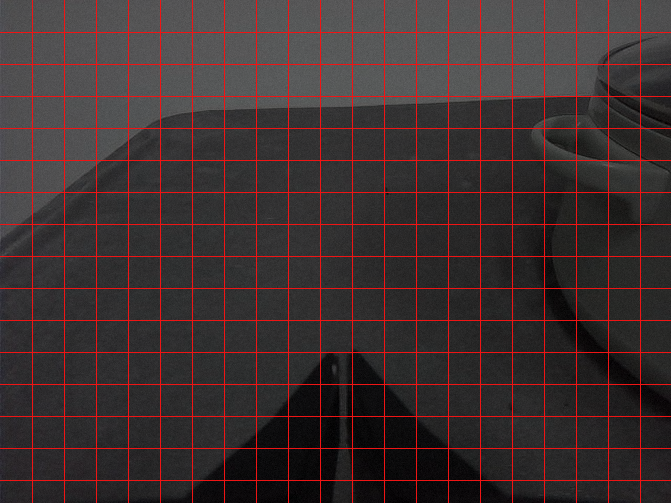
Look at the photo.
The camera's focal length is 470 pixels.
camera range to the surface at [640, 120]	20.7 cm
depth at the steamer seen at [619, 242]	22.2 cm
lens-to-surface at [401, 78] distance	69.5 cm
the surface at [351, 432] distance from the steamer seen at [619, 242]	17.6 cm
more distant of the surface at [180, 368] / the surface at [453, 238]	the surface at [453, 238]
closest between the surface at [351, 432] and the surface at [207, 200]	the surface at [351, 432]
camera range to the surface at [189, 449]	24.3 cm
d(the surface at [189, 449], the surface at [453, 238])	25.1 cm
